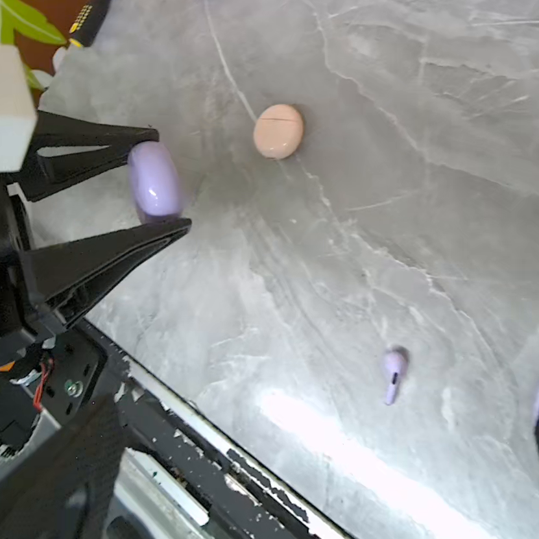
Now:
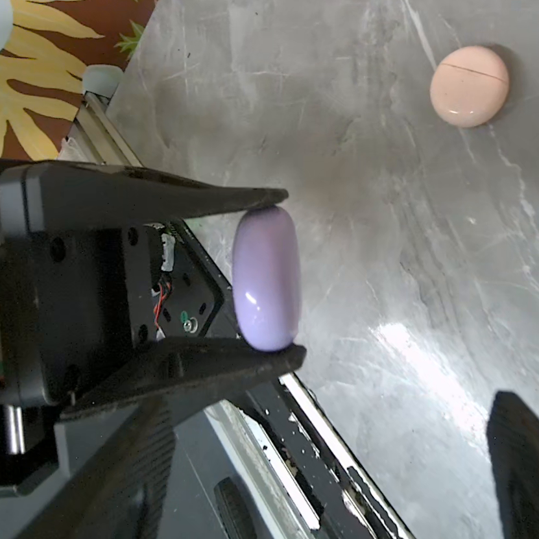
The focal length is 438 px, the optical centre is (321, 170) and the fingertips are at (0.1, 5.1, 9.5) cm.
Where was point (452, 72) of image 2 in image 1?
[266, 123]
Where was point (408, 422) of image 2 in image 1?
[269, 389]
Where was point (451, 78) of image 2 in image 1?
[266, 126]
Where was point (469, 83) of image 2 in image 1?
[278, 127]
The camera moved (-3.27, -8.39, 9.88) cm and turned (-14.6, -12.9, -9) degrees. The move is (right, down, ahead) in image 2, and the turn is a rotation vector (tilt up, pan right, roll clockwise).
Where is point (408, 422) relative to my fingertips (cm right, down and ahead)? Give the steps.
Same point in image 1: (269, 389)
Lens distortion: small
Corrected for the turn = (269, 389) rotated by (14.6, 12.9, 9) degrees = (346, 260)
Parallax in y = 260 - 422 = -162 px
Pixels from centre = 260 - 170 = 90 px
Depth = (focal length · move down - pixels from centre · move ahead) / parallax = (438 · (-8.39) - 90 · 9.88) / (-162) = (-3674.82 - 889.2) / (-162) = -4564.02 / (-162) = 28.2 cm
Right of the camera ≈ 5.6 cm
Down from the camera ≈ 15.2 cm
From the fingertips = (right, down, depth) - fingertips = (5.6, 15.2, 28.2) - (0.1, 5.1, 9.5) = (5.5, 10.1, 18.7) cm
Between the fingers? no
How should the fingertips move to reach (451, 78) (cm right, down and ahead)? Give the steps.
Same point in image 1: (266, 126)
Lens distortion: small
Corrected for the turn = (266, 126) rotated by (14.6, 12.9, 9) degrees = (382, 7)
Parallax in y = 7 - 78 = -71 px
Pixels from centre = 7 - 170 = -163 px
Depth = (focal length · move down - pixels from centre · move ahead) / parallax = (438 · (-8.39) - (-163) · 9.88) / (-71) = (-3674.82 - (-1610.44)) / (-71) = -2064.38 / (-71) = 29.1 cm
Right of the camera ≈ 8.7 cm
Down from the camera ≈ -5.7 cm
From the fingertips = (right, down, depth) - fingertips = (8.7, -5.7, 29.1) - (0.1, 5.1, 9.5) = (8.6, -10.8, 19.6) cm
Between the fingers? no
